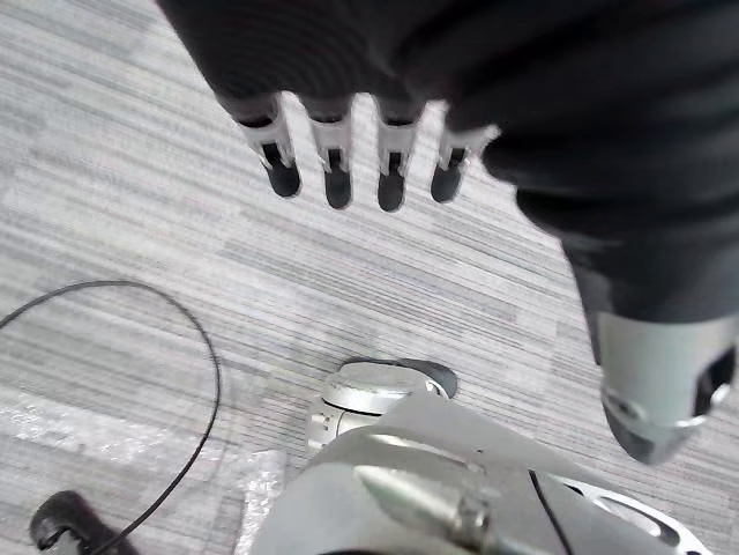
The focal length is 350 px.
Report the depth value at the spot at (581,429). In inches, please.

26.4 inches

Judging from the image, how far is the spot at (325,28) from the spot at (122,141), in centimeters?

70.5 centimeters

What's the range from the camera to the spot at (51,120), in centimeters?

58.1 centimeters

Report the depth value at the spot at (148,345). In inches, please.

22.0 inches

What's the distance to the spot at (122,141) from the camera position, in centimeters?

59.5 centimeters

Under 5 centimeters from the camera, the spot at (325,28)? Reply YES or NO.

NO

